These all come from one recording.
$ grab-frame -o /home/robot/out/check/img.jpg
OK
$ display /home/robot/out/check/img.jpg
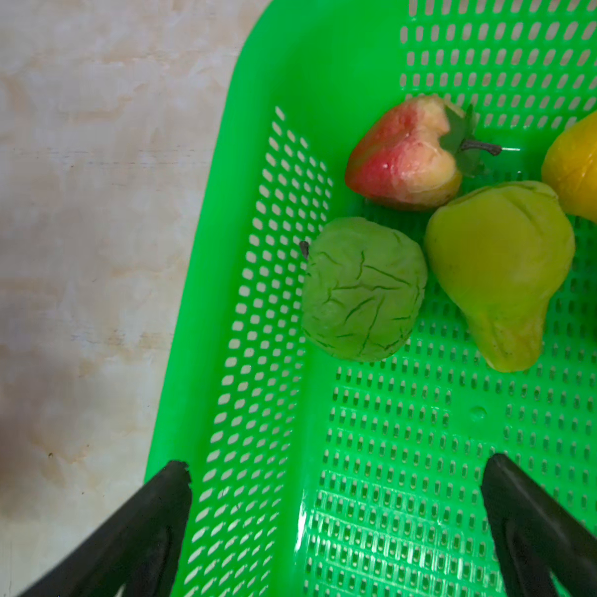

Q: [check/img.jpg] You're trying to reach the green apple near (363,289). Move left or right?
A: right
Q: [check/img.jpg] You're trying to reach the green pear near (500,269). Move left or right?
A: right
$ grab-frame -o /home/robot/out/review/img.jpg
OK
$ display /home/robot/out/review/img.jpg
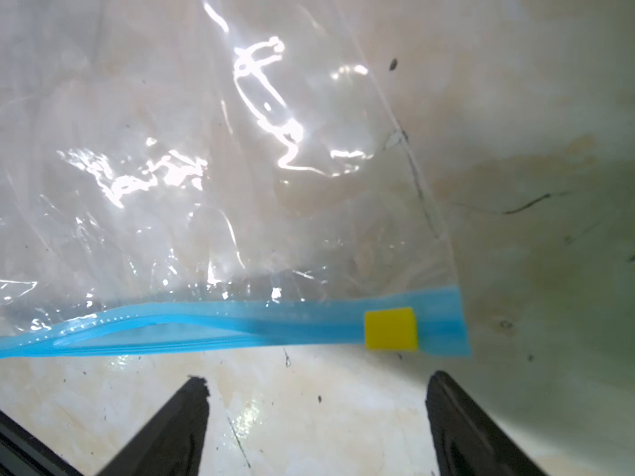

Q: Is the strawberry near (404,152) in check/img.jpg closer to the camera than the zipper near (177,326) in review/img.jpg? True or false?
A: false
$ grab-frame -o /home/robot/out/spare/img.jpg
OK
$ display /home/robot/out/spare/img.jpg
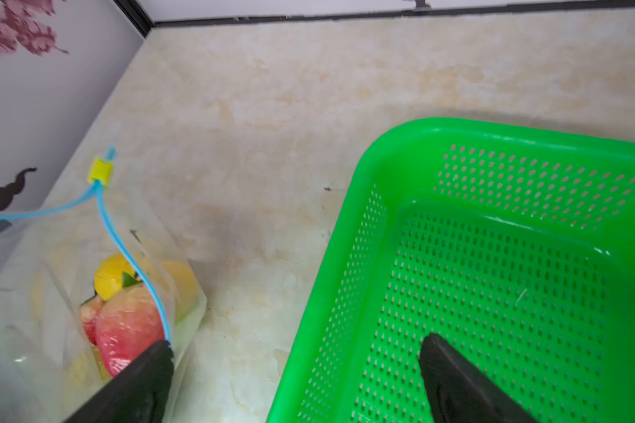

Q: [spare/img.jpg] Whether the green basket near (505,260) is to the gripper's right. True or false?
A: true
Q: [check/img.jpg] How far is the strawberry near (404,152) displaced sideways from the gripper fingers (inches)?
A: 1.5 inches to the right
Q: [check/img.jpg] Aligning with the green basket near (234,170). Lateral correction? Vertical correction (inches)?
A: 1.6 inches to the left, then 2.5 inches up
